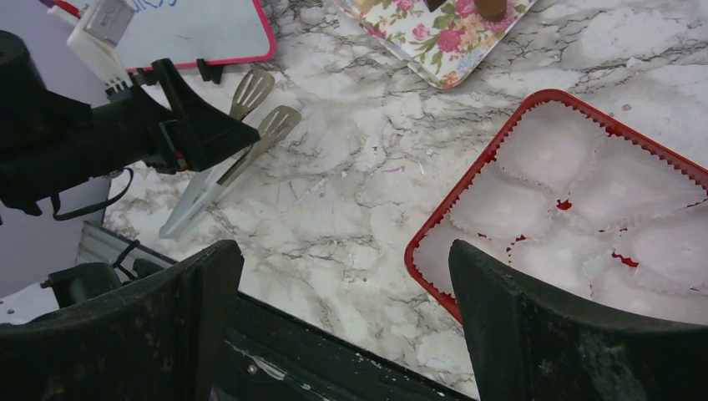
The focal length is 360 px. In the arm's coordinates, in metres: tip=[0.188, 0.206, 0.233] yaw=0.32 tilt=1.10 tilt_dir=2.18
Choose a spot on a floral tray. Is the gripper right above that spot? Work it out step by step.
Floral tray: pixel (443, 39)
Where the gripper would land: (467, 253)
Error right in the image ≈ -0.008 m
Error up in the image ≈ 0.213 m
Image right, in the arm's axes = (cos(yaw), sin(yaw)) = (cos(0.32), sin(0.32)) = (0.949, 0.315)
Image up, in the arm's axes = (-sin(yaw), cos(yaw)) = (-0.315, 0.949)
Move = error right × image right + error up × image up = -0.008 × (0.949, 0.315) + 0.213 × (-0.315, 0.949) = (-0.075, 0.200) m
New position = tip + move = (0.188, 0.206) + (-0.075, 0.200) = (0.113, 0.406) m
Distance to move = √((-0.075)² + 0.200²) = 0.214 m
Lined up (within 0.02 m)? 0.214 ≥ 0.02, so no
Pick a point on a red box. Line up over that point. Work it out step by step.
Red box: pixel (549, 95)
Where the gripper would land: (467, 253)
Error right in the image ≈ 0.081 m
Error up in the image ≈ 0.117 m
Image right, in the arm's axes = (cos(yaw), sin(yaw)) = (cos(0.32), sin(0.32)) = (0.949, 0.315)
Image up, in the arm's axes = (-sin(yaw), cos(yaw)) = (-0.315, 0.949)
Move = error right × image right + error up × image up = 0.081 × (0.949, 0.315) + 0.117 × (-0.315, 0.949) = (0.040, 0.137) m
New position = tip + move = (0.188, 0.206) + (0.040, 0.137) = (0.228, 0.343) m
Distance to move = √(0.040² + 0.137²) = 0.143 m
Lined up to begin with (within 0.02 m)? 0.143 ≥ 0.02, so no
